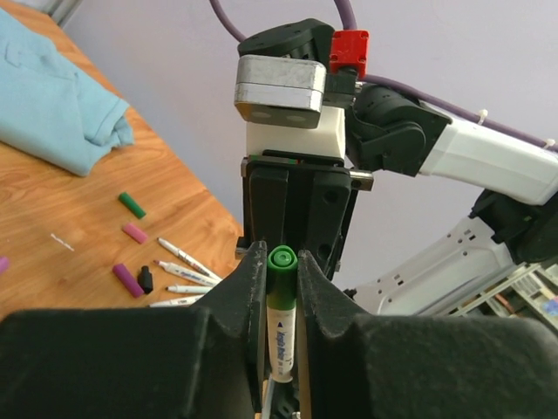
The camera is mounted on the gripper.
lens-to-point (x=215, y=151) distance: 74.3 centimeters
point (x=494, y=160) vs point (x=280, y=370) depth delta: 12.8 centimeters
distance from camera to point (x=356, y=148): 27.3 centimeters
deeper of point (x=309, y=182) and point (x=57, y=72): Point (x=57, y=72)
